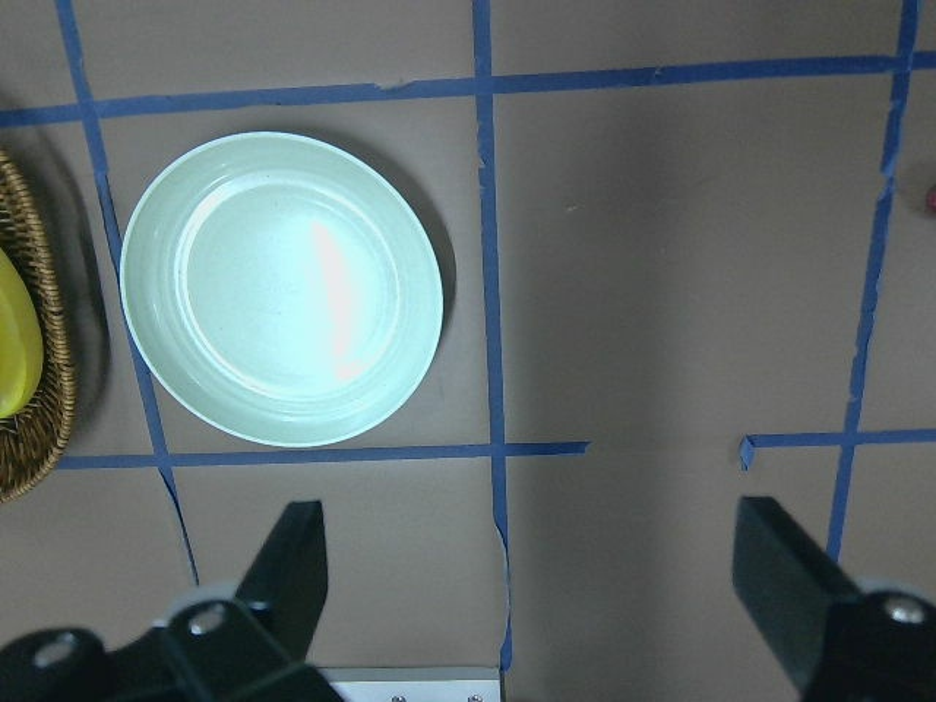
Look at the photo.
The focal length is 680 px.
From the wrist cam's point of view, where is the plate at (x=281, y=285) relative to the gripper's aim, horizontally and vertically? Translate 14.4 cm left and 2.0 cm up.
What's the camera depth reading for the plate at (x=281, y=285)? Its depth is about 43.6 cm.
